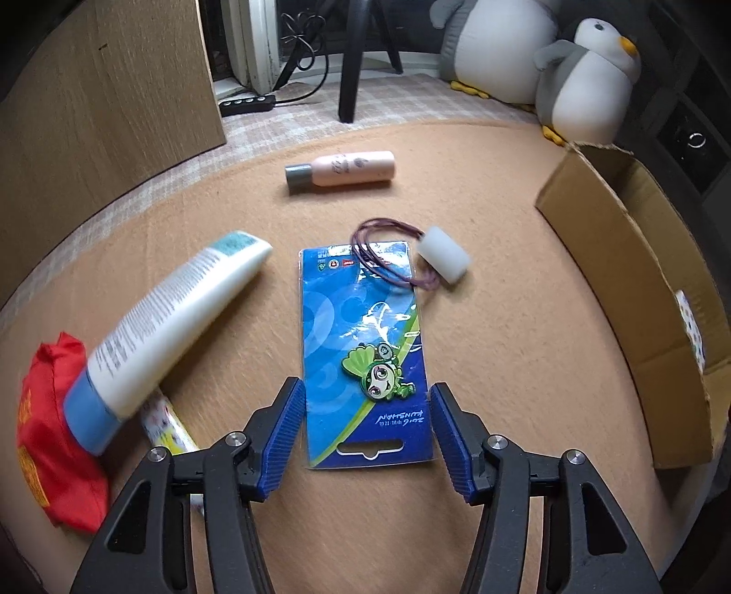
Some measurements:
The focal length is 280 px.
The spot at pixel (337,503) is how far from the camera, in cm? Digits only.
10.5
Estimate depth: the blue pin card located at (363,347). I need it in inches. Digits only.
5.0
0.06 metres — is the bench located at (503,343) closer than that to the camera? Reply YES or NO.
NO
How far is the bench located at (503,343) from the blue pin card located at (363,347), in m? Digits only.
0.076
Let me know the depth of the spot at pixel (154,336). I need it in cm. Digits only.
9.7
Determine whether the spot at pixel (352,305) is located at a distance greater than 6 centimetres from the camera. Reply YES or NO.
YES
